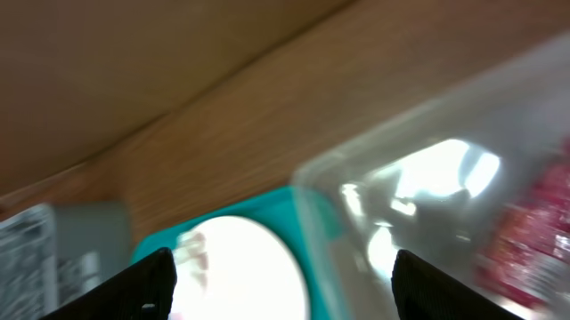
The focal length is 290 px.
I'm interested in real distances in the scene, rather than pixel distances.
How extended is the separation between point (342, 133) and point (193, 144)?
0.209m

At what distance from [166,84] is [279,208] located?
20.8 cm

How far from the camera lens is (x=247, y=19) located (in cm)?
29.7

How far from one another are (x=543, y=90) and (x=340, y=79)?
178 millimetres

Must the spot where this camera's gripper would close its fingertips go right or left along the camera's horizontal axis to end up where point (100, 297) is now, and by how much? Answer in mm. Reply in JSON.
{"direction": "left", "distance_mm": 39}

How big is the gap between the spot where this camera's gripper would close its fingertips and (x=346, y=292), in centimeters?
13.2

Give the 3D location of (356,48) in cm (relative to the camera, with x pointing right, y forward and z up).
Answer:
(8.3, 32.1, 12.3)

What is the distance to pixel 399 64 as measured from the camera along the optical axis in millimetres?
299

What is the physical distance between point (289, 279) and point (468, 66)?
0.273 meters

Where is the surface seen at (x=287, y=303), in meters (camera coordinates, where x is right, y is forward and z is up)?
(0.005, 0.300, -0.151)

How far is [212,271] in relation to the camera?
35.0 centimetres

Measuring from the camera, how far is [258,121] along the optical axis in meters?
0.363

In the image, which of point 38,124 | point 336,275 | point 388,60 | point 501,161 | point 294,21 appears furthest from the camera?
point 38,124

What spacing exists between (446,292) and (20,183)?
26.06 inches

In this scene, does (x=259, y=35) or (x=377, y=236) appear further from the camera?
(x=259, y=35)

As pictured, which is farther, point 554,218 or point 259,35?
point 259,35

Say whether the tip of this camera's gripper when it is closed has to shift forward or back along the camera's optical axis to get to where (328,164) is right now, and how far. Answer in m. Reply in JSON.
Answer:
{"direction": "forward", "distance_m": 0.114}

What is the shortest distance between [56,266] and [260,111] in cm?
30.6

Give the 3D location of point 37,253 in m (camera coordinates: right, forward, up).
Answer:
(-0.345, 0.404, -0.134)

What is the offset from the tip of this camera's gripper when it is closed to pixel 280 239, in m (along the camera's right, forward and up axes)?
(-0.001, 0.230, -0.056)

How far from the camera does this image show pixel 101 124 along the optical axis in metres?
0.399

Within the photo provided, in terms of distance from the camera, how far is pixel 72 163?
1.607ft

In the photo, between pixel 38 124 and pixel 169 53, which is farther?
pixel 38 124

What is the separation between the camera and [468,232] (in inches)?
9.81

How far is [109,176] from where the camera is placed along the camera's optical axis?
475 millimetres

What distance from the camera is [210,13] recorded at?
0.276 metres

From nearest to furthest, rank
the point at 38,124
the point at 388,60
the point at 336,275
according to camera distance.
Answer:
the point at 336,275, the point at 388,60, the point at 38,124
